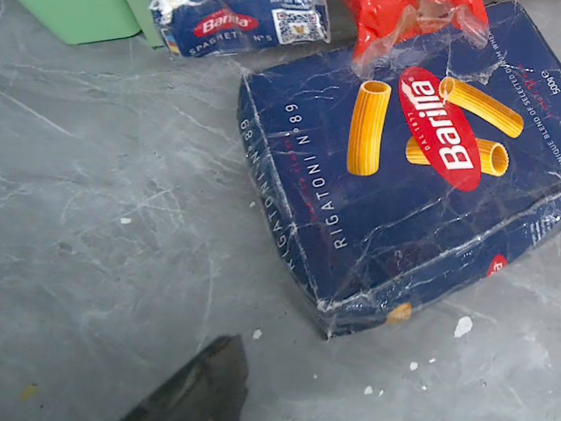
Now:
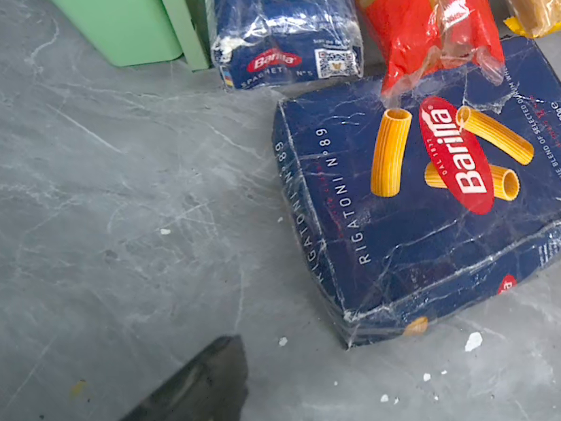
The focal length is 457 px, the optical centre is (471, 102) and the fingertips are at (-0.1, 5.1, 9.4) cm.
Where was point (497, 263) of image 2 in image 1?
[486, 243]
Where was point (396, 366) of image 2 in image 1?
[381, 355]
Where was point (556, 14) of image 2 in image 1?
out of view
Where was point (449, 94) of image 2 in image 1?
[431, 65]
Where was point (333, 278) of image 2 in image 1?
[305, 265]
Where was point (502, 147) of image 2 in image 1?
[490, 119]
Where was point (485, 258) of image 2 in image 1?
[473, 238]
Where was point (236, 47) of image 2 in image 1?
[179, 6]
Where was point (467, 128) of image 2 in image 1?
[451, 100]
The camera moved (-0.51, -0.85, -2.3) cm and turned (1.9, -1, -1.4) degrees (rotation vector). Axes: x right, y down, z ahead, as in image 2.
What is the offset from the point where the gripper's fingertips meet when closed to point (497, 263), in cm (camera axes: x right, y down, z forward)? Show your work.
Match in image 1: (486, 243)
Lens distortion: small
Without the rotation = (486, 243) rotated by (-1.9, 1, 1.4) degrees = (491, 260)
Shift in x = 491 - 497 = -6 px, too small to triangulate
Depth by eye ~ 27.2 cm
Right of the camera ~ 1.5 cm
Down from the camera ~ 9.0 cm
Offset = (right, down, depth) - fingertips = (1.5, 9.0, 27.2) - (-0.1, 5.1, 9.4) = (1.6, 3.9, 17.8) cm
Between the fingers? no
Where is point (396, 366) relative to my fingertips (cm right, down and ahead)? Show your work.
Match in image 1: (381, 355)
Lens distortion: small
Without the rotation = (381, 355) rotated by (-1.9, 1, 1.4) degrees = (381, 372)
Shift in x = 381 - 396 = -15 px
Pixels from centre = 381 - 471 = -90 px
Depth = (focal length * move right - pixels from centre * move ahead) / shift = (457 * (-0.51) - (-90) * (-2.3)) / (-15) = (-233.07 - 207) / (-15) = -440.07 / (-15) = 29.3 cm
Right of the camera ~ -4.8 cm
Down from the camera ~ 15.8 cm
Offset = (right, down, depth) - fingertips = (-4.8, 15.8, 29.3) - (-0.1, 5.1, 9.4) = (-4.7, 10.7, 19.9) cm
Between the fingers? no
